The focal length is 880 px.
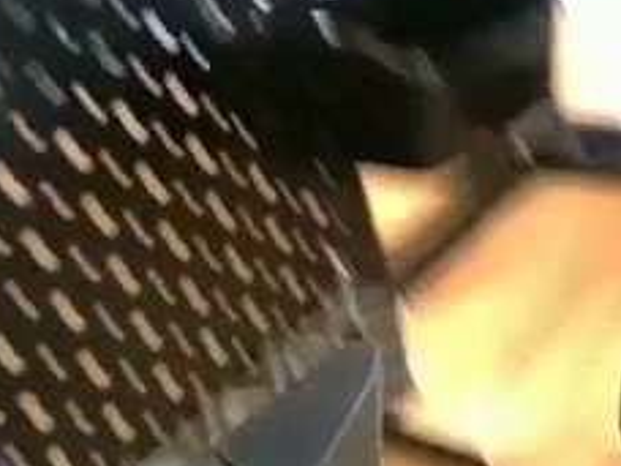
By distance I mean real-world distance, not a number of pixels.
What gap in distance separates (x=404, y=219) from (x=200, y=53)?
1.279ft

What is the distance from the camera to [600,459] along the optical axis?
1.447 ft

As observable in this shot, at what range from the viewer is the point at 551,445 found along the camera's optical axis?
0.461 m

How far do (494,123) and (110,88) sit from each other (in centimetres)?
13.6

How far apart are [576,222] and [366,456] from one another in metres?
0.604

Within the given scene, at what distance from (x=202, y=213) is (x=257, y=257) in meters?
0.035

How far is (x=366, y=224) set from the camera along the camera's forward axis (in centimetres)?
42.8

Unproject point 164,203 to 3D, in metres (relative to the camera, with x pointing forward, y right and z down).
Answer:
(0.343, -0.054, -0.011)

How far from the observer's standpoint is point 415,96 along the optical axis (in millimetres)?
285

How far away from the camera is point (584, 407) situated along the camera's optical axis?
1.572 ft

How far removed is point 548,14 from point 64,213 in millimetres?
189

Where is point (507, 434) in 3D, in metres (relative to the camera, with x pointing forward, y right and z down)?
(0.476, 0.109, 0.111)

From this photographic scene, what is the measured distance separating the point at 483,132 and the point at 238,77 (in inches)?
3.80

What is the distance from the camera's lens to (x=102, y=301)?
32.7cm

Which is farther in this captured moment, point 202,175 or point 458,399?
point 458,399

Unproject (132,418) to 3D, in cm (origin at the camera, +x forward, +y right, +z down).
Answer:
(34.1, -6.6, 7.0)

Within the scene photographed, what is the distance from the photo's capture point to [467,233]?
68.0cm

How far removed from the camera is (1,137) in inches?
11.59

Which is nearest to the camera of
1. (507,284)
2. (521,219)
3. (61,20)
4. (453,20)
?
(61,20)

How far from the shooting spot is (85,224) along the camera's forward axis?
0.320 m

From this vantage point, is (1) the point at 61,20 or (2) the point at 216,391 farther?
(2) the point at 216,391

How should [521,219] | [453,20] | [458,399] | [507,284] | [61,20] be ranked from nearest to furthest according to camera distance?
1. [61,20]
2. [453,20]
3. [458,399]
4. [507,284]
5. [521,219]
